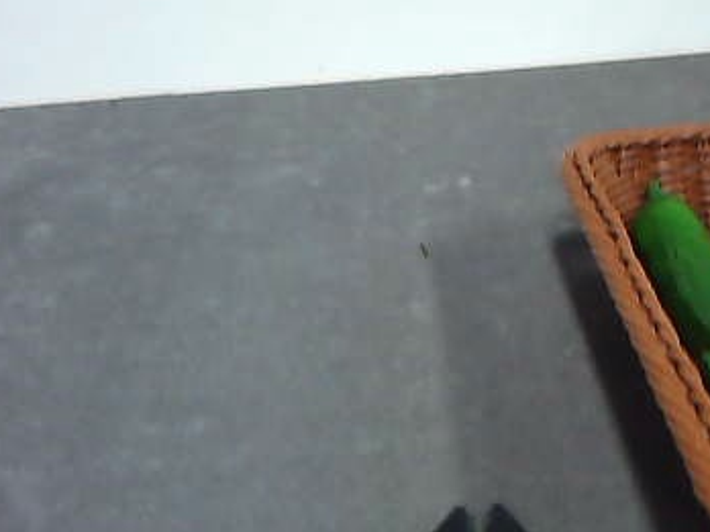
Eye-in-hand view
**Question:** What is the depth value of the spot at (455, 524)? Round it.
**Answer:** 4 inches.

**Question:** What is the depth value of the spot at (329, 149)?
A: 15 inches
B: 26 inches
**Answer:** B

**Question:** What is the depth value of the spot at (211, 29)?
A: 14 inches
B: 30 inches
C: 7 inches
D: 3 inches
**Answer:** B

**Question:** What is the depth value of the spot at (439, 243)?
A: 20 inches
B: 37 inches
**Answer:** A

